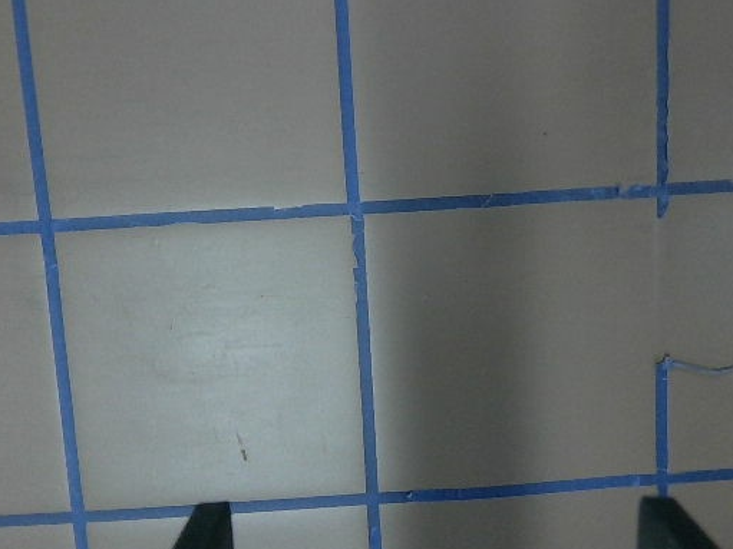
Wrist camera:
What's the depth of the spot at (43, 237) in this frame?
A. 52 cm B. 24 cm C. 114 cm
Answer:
A
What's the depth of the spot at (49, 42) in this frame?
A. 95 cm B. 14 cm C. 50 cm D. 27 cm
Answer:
C
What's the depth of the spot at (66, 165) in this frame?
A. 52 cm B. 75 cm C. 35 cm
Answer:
A
